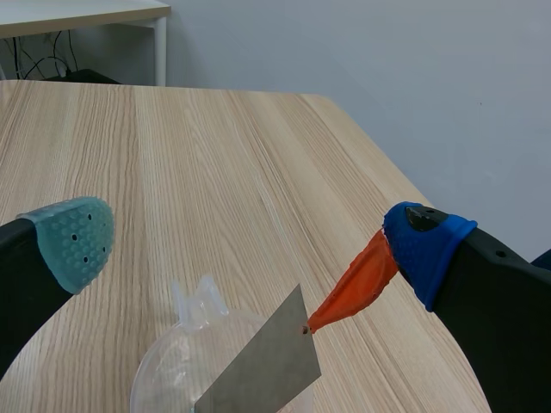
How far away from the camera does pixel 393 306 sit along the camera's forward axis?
354mm

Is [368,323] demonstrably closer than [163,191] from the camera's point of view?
Yes

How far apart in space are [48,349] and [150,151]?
11.27 inches

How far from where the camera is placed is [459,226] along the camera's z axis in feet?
0.278

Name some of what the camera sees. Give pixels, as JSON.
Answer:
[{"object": "clear beaker", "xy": [168, 375]}, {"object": "grey metal strip", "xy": [268, 369]}]

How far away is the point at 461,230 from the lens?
0.083 metres

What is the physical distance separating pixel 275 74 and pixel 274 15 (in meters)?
0.160

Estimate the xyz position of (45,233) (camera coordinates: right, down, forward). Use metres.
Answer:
(-0.059, 0.007, 0.083)

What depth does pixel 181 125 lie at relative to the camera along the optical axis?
0.540 meters

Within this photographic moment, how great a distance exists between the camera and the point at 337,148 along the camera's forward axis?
1.936 feet

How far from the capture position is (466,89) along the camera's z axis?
0.800 meters

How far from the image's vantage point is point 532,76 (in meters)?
0.726

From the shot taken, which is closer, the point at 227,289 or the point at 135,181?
the point at 227,289

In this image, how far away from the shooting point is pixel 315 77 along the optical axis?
968 mm

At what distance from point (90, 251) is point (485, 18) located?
0.886 metres

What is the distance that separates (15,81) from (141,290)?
47.0 centimetres

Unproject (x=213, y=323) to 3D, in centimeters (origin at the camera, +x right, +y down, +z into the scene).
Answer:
(-4.3, 7.4, 21.1)

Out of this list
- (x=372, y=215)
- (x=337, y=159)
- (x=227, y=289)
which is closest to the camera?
(x=227, y=289)
